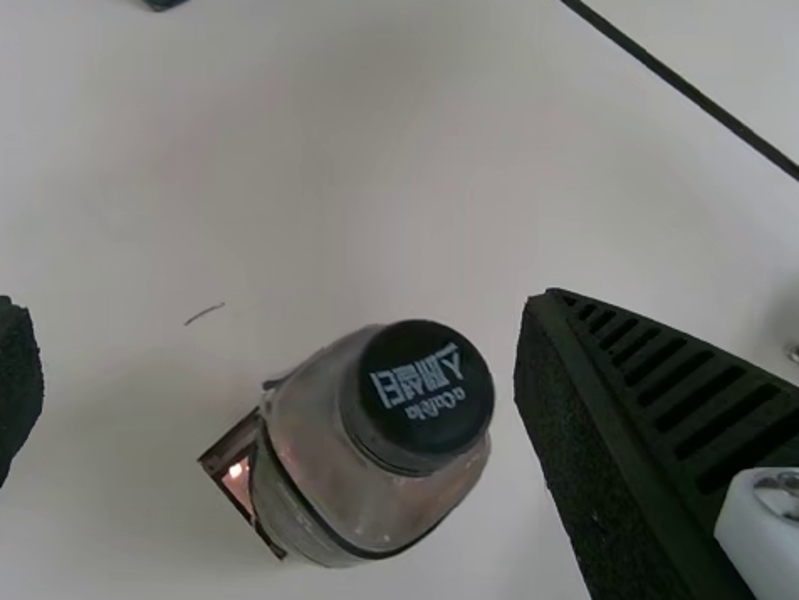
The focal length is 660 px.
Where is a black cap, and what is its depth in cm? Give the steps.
Pixel: (418, 409)
Edges: (364, 450), (471, 343)
Span in the image = sqrt((471 - 364)^2 + (450 - 343)^2) = 151 px
Actual span ≈ 4.0 cm
Distance from the camera = focal length * actual span / span in the image = 660 * 4.0 / 151 = 17.5 cm
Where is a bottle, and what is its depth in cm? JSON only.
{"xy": [375, 446], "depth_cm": 16.7}
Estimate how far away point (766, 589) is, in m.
0.06
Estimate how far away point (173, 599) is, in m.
0.28
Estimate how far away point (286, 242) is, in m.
0.37
